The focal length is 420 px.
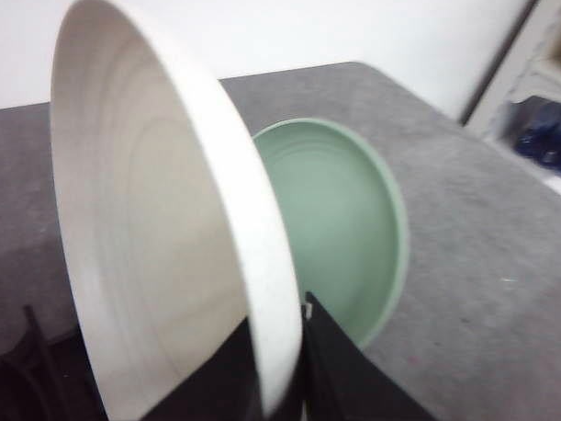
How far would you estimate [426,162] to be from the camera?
68.2cm

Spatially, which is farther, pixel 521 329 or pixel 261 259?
pixel 521 329

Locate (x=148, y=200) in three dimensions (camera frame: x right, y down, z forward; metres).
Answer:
(-0.057, -0.004, 0.182)

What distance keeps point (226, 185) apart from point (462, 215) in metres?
0.587

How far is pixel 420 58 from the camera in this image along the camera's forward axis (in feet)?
3.342

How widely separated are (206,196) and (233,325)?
0.152ft

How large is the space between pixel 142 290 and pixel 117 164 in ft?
0.213

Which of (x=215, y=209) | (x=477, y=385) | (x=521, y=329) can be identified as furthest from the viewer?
(x=521, y=329)

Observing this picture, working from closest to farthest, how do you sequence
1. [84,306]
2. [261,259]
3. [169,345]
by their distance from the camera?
[261,259] → [169,345] → [84,306]

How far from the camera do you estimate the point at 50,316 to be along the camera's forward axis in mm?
360

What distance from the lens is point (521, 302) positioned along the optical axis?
49.4cm

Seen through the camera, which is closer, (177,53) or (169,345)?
(177,53)

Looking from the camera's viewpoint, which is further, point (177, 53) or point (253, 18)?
point (253, 18)

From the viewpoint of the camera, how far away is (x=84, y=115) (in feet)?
0.616

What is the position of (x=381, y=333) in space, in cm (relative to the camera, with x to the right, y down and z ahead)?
(10.3, 12.5, 42.4)

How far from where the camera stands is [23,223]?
0.423 metres

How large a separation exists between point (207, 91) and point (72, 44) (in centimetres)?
9.9

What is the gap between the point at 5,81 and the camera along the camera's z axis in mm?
530

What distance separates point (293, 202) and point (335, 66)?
0.587m

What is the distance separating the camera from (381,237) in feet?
1.031

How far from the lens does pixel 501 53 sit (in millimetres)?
1227

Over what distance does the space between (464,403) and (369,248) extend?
0.191m

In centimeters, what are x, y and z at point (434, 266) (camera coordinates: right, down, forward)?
(18.8, 6.8, 50.8)
